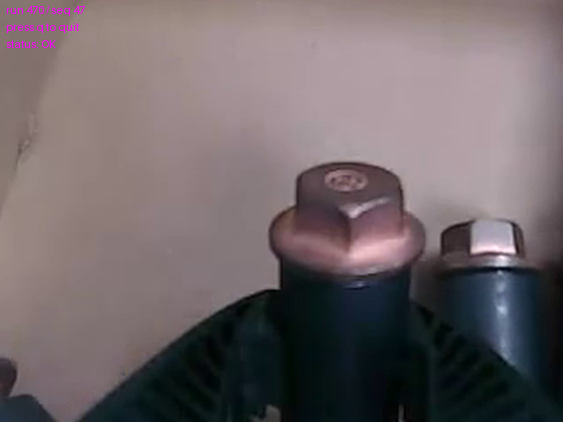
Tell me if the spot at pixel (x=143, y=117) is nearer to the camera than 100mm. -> No.
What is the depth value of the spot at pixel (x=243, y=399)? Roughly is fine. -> 117mm.
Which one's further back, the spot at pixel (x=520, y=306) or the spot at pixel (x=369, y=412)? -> The spot at pixel (x=520, y=306).
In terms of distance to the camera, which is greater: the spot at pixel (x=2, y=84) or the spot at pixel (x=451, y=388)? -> The spot at pixel (x=2, y=84).
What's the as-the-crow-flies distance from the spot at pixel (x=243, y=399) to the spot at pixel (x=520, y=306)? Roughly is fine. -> 62mm.
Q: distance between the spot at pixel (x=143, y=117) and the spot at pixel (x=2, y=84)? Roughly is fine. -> 32mm.
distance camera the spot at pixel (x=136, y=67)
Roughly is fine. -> 203mm.
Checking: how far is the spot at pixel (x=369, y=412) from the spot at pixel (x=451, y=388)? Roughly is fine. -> 21mm.
